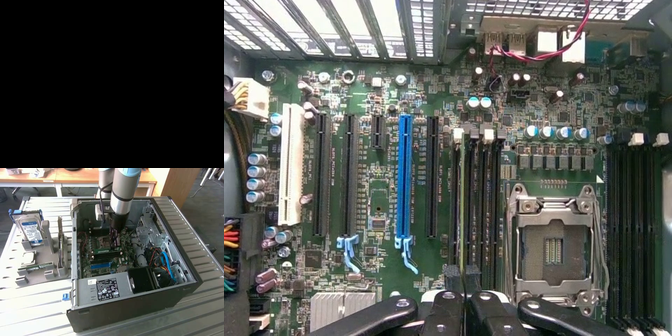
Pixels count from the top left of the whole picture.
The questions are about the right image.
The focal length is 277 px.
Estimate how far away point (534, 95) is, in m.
0.218
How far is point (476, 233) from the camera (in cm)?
21.0
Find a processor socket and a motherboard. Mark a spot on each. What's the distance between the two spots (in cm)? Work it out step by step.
Processor socket: at (553, 244), depth ≈ 21.3 cm
Motherboard: at (560, 106), depth ≈ 22.0 cm
Offset in the image plane ≈ 10.9 cm
Depth offset = 22.0 − 21.3 = 0.7 cm
Straight-line distance = √(offset in the image plane² + depth offset²) = √(10.9² + 0.7²) = 10.9 cm
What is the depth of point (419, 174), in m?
0.211
